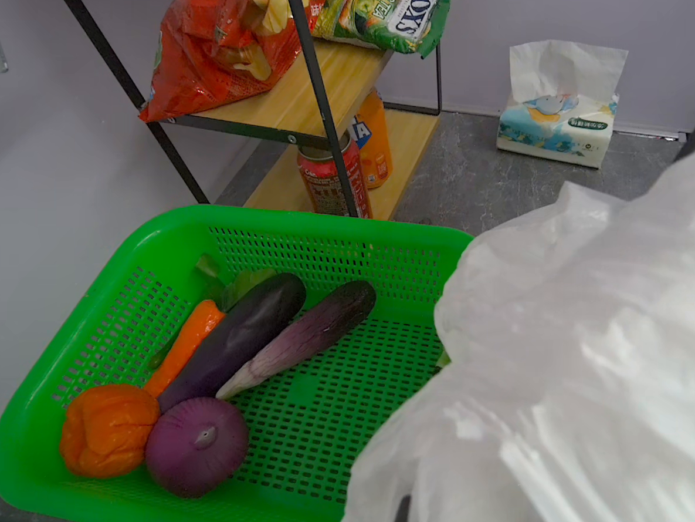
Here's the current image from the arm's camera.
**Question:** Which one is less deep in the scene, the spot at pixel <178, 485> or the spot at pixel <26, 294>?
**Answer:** the spot at pixel <178, 485>

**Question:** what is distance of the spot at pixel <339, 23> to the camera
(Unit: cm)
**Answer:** 39.0 centimetres

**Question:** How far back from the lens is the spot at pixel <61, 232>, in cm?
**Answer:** 48.3 centimetres

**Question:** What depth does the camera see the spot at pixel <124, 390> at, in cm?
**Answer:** 36.1 centimetres

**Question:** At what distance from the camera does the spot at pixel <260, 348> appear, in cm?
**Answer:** 40.7 centimetres

